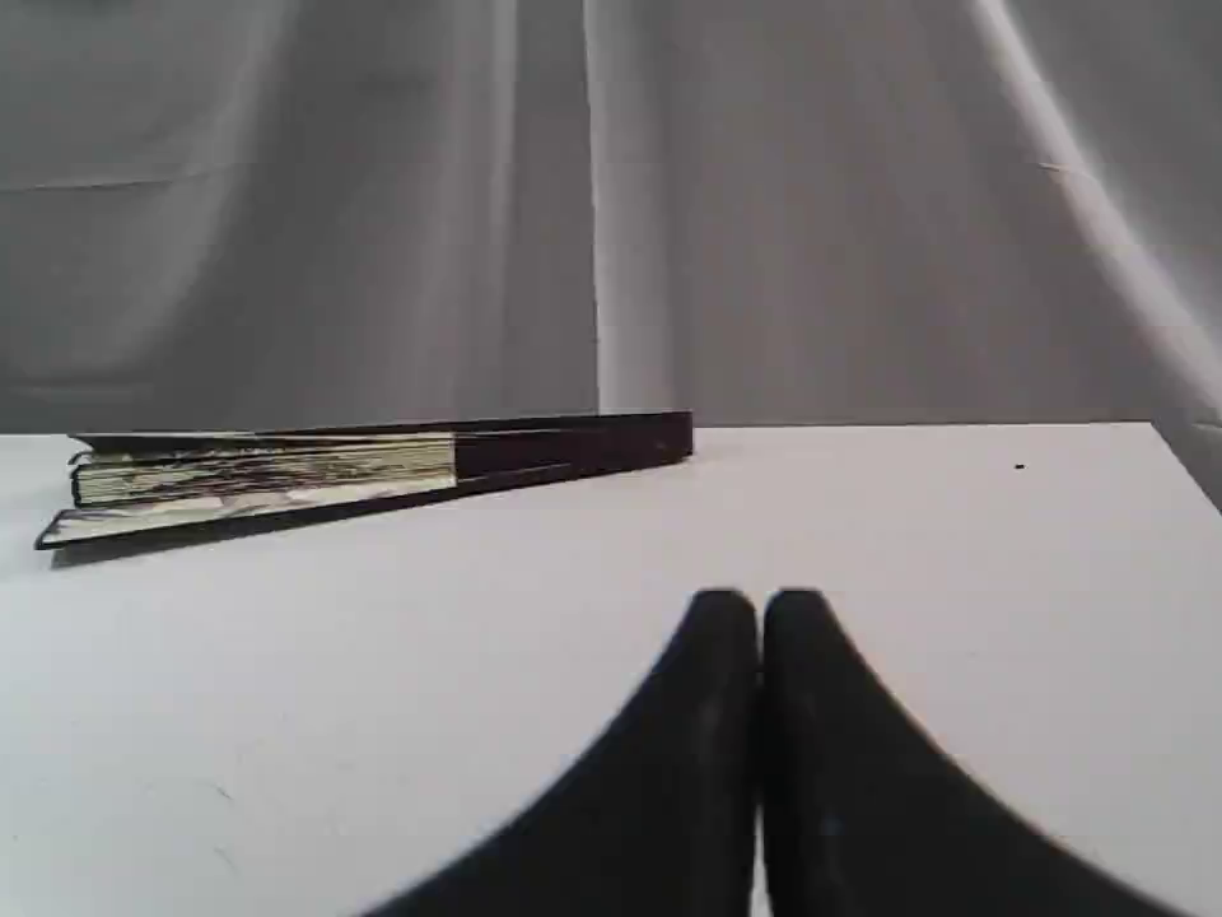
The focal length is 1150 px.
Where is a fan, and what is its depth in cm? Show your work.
Location: (336, 473)
Opposite edges: (72, 491), (691, 419)
Size in pixels = sqrt((691 - 72)**2 + (491 - 419)**2) = 623 px
Actual size ~ 32.8 cm
Distance from the camera = focal length * actual size / size in pixels = 1150 * 32.8 / 623 = 60.5 cm
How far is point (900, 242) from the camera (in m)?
1.03
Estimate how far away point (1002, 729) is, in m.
0.44
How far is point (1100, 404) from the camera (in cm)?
107.4
